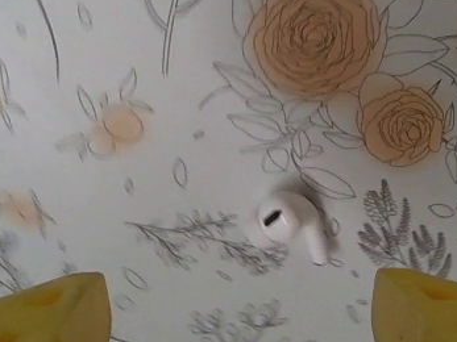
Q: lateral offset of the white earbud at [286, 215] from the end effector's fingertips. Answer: right by 0.6 in
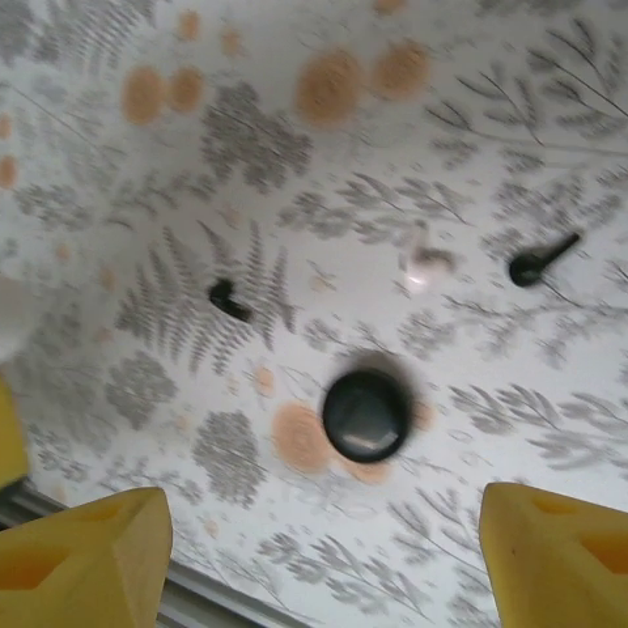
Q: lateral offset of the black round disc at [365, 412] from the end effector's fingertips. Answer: right by 0.9 in
